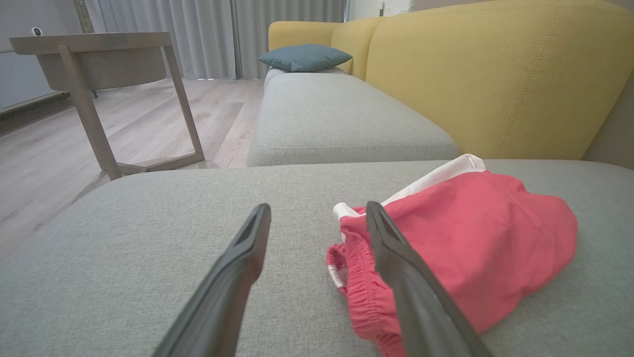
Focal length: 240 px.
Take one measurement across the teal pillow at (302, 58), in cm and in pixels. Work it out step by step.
Physical span: about 64.5 cm
Edge pixels: (259, 58), (351, 58)
Span in pixels = 351 - 259 = 92 px
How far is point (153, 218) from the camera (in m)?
0.28
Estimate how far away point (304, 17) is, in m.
3.10
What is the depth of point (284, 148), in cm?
57.2
